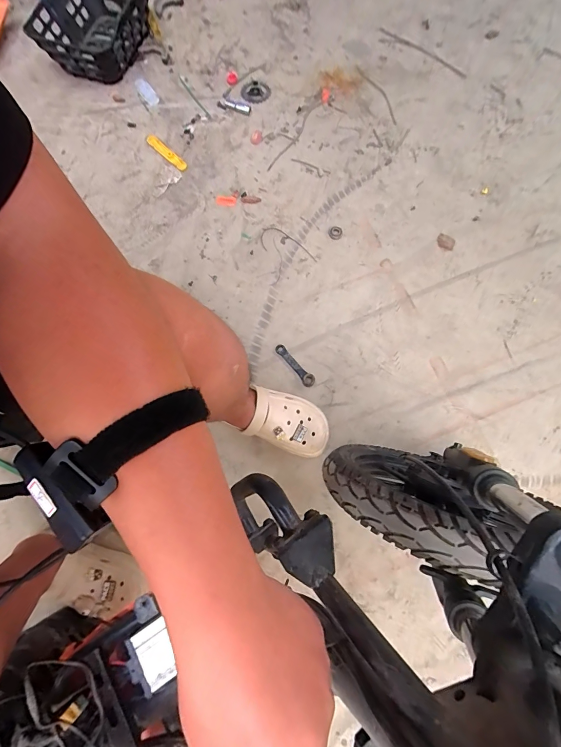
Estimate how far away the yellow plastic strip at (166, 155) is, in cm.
92.4
